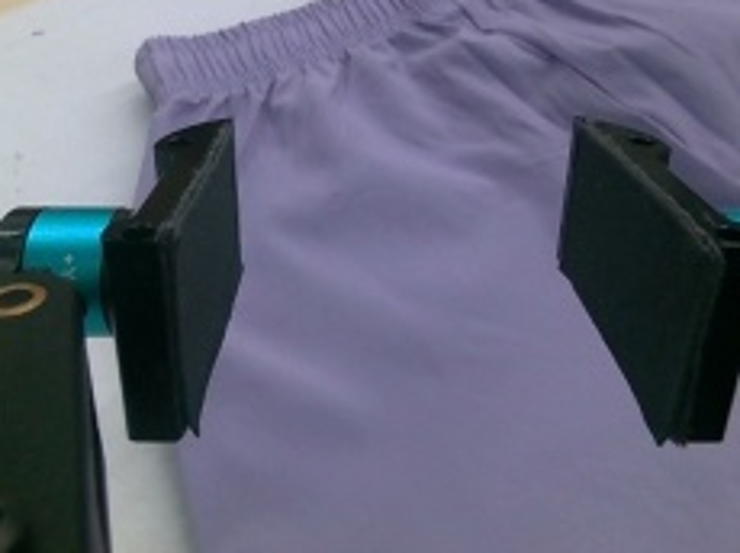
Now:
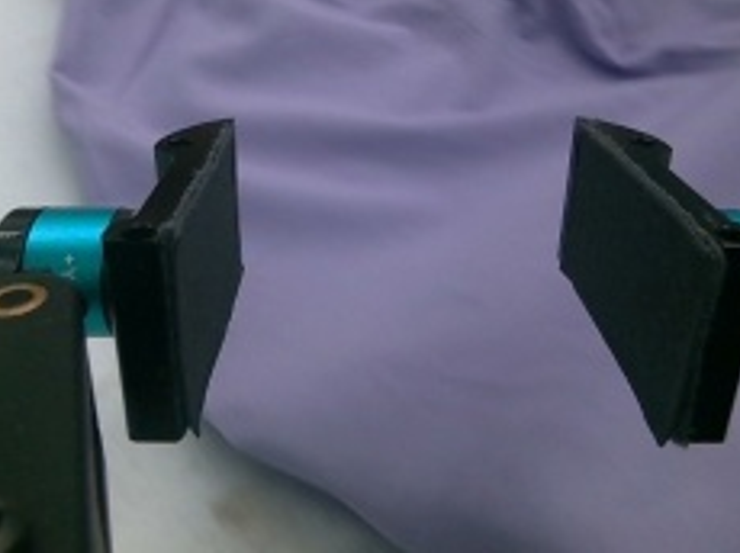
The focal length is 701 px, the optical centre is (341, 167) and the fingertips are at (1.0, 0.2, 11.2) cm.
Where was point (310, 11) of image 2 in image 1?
[391, 154]
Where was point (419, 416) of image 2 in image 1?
out of view
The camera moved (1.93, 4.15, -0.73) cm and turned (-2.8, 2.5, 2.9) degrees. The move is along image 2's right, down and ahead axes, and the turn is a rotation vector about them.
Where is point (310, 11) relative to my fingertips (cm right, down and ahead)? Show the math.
Same point in image 1: (391, 154)
Lens distortion: small
Corrected for the turn = (391, 154) rotated by (2.8, -2.5, -2.9) degrees = (359, 118)
Parallax in y = 118 − 11 = 107 px
Pixels from centre = 118 − 167 = -49 px
Depth = (focal length × move down − pixels from centre × move ahead) ÷ parallax = (701 × 4.15 − (-49) × (-0.73)) ÷ 107 = (2909.15 − 35.77) ÷ 107 = 2873.38 ÷ 107 = 26.9 cm
Right of the camera = (x − centre x) × depth ÷ focal length = (310 − 341) × 26.9 ÷ 701 = -1.2 cm
Down from the camera = (y − centre y) × depth ÷ focal length = (11 − 167) × 26.9 ÷ 701 = -6.0 cm
Offset = (right, down, depth) − fingertips = (-1.2, -6.0, 26.9) − (1.0, 0.2, 11.2) = (-2.2, -6.2, 15.7) cm
Is that point where the fingertips would close? no
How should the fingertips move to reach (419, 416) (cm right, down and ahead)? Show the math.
Same point in image 1: out of view, so can't triangulate
Depth ≈ 16.9 cm
Right of the camera = (x − centre x) × depth ÷ focal length = (419 − 341) × 16.9 ÷ 701 = 1.9 cm
Down from the camera = (y − centre y) × depth ÷ focal length = (416 − 167) × 16.9 ÷ 701 = 6.0 cm
Offset = (right, down, depth) − fingertips = (1.9, 6.0, 16.9) − (1.0, 0.2, 11.2) = (0.9, 5.8, 5.7) cm
Is that point where the fingertips would close? no
